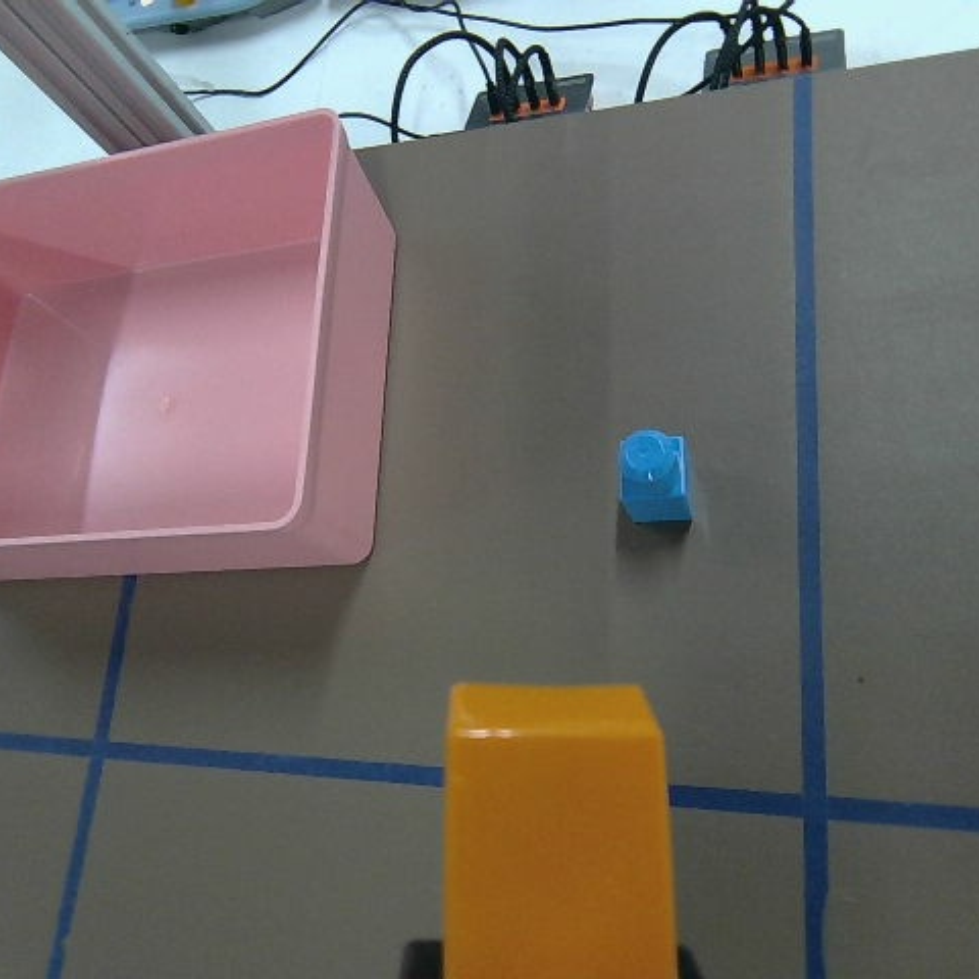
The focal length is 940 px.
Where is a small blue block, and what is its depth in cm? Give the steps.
Pixel: (653, 457)
Edge pixels: (621, 476), (688, 476)
Apparent size = 688 − 621 = 67 px
Real size ≈ 3.2 cm
Distance = focal length × real size ÷ apparent size = 940 × 3.2 ÷ 67 = 44.9 cm
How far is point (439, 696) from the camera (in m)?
0.492
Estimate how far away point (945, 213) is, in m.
0.489
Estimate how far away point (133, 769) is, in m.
0.538
